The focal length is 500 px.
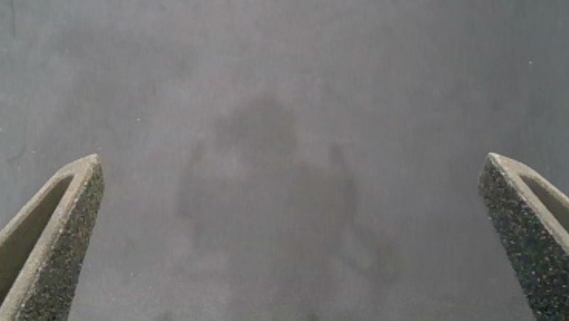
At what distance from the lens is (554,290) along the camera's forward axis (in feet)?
0.318

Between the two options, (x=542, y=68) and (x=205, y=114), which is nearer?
(x=205, y=114)

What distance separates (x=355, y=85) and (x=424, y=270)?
0.154 meters

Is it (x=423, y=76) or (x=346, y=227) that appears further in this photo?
(x=423, y=76)

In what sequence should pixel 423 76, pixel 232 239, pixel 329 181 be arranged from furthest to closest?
pixel 423 76 > pixel 329 181 > pixel 232 239

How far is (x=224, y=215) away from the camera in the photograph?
36.1 centimetres

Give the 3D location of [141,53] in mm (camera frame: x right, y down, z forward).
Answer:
(-114, -84, 394)

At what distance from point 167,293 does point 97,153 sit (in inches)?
4.56

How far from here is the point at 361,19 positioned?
43.4 centimetres

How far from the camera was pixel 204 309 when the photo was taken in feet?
1.104

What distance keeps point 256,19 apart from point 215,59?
51 mm

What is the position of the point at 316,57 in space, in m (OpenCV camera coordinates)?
(0.025, -0.083, 0.416)

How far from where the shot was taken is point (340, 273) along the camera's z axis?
1.180 ft

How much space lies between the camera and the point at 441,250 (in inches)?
14.85

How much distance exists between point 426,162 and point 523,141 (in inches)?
3.35

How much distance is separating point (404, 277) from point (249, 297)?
0.114 m

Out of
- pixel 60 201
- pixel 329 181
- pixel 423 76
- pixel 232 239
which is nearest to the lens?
pixel 60 201

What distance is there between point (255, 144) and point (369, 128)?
0.091 metres

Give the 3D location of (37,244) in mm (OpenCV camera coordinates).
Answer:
(-45, 15, 88)

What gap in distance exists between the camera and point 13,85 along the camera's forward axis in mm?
369

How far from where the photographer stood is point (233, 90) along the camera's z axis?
39.5 cm

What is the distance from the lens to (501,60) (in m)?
0.441

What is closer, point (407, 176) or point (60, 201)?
point (60, 201)
